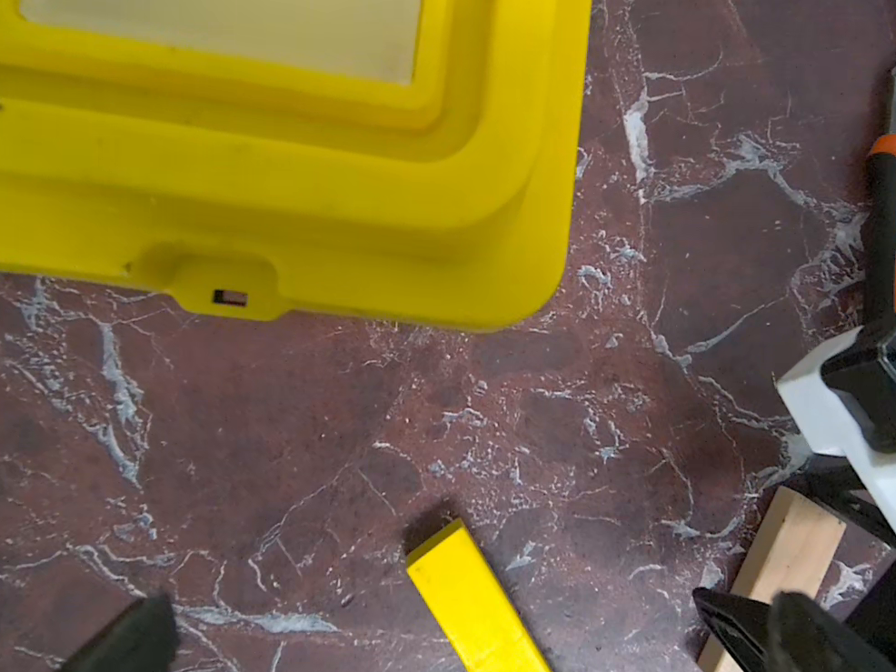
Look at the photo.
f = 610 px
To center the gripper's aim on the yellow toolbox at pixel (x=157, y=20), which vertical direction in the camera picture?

up

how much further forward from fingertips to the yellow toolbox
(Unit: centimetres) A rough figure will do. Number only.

5

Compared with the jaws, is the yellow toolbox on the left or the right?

left

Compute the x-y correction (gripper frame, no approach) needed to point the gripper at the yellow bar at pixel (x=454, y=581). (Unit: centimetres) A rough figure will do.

1 left and 14 down

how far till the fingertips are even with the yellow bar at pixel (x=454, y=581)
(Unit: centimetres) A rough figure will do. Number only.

12

